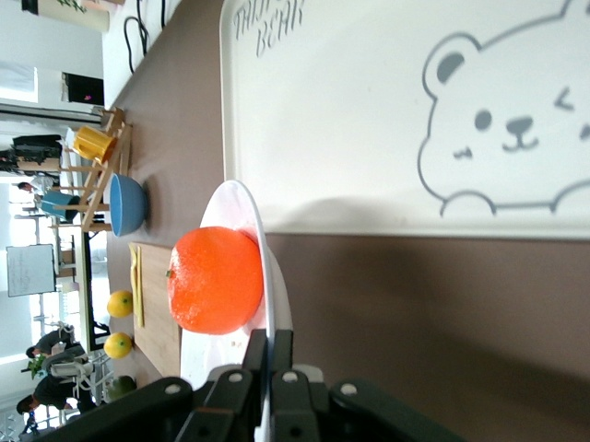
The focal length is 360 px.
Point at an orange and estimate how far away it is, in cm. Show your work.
Position in the image: (216, 267)
Endpoints: (215, 226), (215, 333)
Size in the image = 333 - 226 = 107 px
True size: about 6.4 cm
Depth = focal length * true size / size in the image = 360 * 6.4 / 107 = 21.5 cm
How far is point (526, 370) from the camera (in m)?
0.171
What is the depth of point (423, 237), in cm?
21.5
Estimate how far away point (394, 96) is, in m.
0.227
